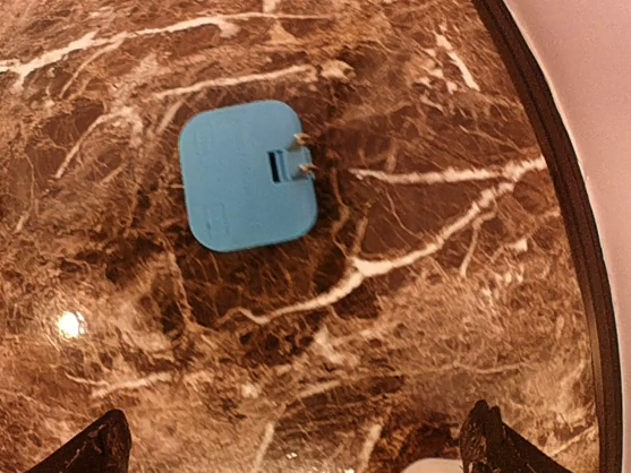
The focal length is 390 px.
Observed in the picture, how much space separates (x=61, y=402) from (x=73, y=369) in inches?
0.89

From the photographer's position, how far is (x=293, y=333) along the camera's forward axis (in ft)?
0.59

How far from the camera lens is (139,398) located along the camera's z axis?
0.17 m

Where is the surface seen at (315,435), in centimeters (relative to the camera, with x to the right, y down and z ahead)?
(0.1, 9.9, 17.6)

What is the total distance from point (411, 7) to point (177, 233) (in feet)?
0.60

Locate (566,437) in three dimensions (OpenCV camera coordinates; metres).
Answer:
(0.160, 0.125, 0.187)

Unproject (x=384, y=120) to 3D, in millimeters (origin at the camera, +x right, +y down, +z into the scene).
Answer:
(36, -59, 190)

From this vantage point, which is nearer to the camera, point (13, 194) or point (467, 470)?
point (467, 470)

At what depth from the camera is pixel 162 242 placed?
176 millimetres

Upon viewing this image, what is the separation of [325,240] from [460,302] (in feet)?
0.25

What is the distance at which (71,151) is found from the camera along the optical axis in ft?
0.57

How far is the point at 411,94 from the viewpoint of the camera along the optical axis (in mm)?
193

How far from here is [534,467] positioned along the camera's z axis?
6.1 cm

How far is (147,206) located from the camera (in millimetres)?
177

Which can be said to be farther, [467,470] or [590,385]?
[590,385]

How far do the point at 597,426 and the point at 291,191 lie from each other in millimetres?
246

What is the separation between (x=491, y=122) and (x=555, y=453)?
205 mm

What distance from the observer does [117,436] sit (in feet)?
0.27

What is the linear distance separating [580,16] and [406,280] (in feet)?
0.71

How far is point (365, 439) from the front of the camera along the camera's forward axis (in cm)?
17.8
